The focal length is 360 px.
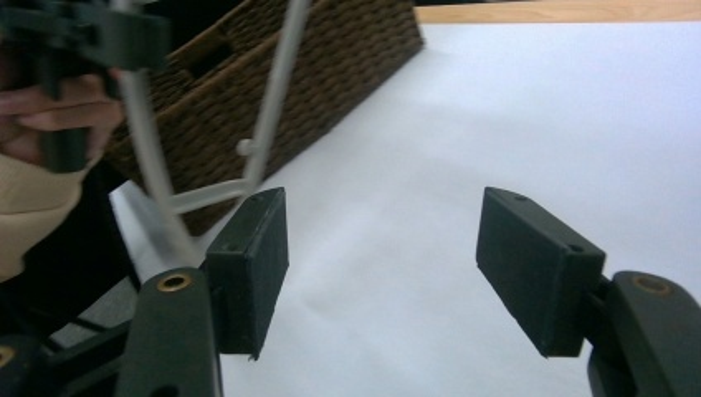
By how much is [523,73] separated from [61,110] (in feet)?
1.248

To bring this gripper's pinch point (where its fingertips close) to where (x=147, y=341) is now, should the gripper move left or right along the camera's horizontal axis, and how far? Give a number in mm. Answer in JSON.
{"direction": "left", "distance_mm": 41}

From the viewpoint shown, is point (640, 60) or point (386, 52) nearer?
point (640, 60)

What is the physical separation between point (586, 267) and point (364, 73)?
386mm

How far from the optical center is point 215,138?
1.144 feet

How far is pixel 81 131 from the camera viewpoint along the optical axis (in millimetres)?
238

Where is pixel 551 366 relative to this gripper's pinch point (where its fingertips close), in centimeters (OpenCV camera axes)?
(9.5, 8.0, 7.2)

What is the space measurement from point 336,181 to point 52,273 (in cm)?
124.8

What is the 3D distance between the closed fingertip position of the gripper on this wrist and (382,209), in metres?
0.193

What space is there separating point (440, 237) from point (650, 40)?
0.873 feet

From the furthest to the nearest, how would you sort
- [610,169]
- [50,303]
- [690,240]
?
[50,303], [610,169], [690,240]

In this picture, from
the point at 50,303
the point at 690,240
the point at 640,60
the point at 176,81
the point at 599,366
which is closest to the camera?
the point at 599,366

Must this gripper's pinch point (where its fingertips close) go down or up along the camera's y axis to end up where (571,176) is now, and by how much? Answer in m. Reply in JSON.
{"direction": "up", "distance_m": 0.022}

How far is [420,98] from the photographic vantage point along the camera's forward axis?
393 mm

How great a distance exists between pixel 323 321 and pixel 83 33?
213mm

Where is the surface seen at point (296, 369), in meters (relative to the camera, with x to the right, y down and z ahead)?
(-0.035, 0.114, 0.238)

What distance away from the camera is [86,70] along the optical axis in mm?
220

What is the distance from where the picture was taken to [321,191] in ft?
1.154

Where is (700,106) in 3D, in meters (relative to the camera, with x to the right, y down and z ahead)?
(0.247, -0.065, 0.253)

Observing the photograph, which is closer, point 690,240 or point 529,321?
point 529,321

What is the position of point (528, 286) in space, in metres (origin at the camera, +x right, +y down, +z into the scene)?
(0.041, 0.020, 0.082)

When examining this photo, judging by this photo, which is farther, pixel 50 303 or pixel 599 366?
pixel 50 303

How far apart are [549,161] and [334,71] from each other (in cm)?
23.8

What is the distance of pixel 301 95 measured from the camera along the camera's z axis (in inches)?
15.13

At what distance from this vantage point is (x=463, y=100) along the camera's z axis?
363mm

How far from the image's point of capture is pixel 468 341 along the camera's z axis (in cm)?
20.8

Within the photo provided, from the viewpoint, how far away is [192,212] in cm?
36.0
